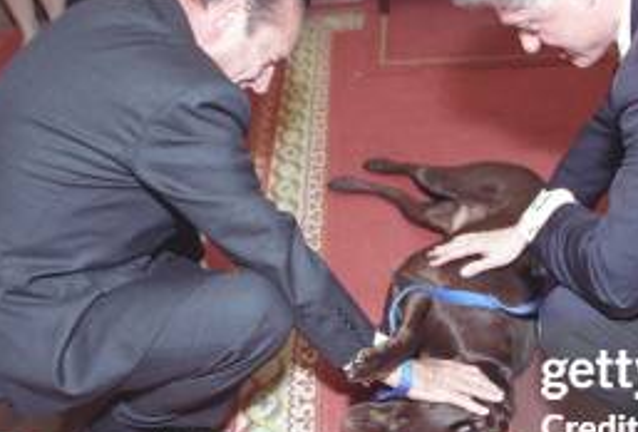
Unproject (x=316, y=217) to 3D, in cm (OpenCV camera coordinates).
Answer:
(0, 0, 260)

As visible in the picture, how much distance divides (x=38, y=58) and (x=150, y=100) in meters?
0.27

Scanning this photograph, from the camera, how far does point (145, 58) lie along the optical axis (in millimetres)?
1358

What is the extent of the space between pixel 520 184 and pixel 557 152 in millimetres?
720

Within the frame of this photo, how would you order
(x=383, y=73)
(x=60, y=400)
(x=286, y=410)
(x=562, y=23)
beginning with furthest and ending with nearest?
(x=383, y=73), (x=286, y=410), (x=60, y=400), (x=562, y=23)

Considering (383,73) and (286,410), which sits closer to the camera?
(286,410)

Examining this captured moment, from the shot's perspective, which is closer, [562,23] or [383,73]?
[562,23]

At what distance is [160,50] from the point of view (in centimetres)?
138

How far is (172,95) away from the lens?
4.31ft

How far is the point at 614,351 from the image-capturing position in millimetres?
1526

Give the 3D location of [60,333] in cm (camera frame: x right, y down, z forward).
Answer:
(-44, 20, 147)

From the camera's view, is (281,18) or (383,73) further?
(383,73)

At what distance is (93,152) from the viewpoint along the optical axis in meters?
1.38

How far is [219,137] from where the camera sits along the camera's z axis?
52.5 inches

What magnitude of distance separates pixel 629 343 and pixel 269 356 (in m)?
0.68

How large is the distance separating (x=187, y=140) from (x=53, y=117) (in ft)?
0.77

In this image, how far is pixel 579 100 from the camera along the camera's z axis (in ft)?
10.1

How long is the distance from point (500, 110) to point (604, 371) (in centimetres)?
165

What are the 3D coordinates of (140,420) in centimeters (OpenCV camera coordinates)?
(-37, 43, 175)

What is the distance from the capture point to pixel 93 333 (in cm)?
150

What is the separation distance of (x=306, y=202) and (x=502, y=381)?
121cm

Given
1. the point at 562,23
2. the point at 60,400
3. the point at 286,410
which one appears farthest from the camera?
the point at 286,410

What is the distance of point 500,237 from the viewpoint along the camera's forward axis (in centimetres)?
162
